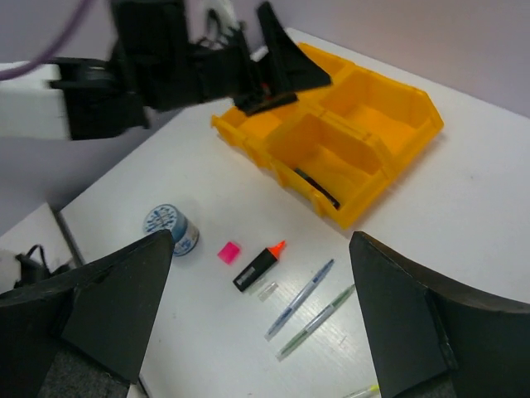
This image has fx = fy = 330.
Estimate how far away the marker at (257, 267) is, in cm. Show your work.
True span ≈ 10.0 cm
Endpoints: (237, 288), (284, 241)
Span in the image = √((284 − 237)² + (288 − 241)²) = 66 px
Distance from the camera = focal length × true span ÷ span in the image = 330 × 10.0 ÷ 66 = 50.0 cm
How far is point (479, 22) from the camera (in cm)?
47.0
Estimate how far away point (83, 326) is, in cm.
8.1
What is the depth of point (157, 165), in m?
0.690
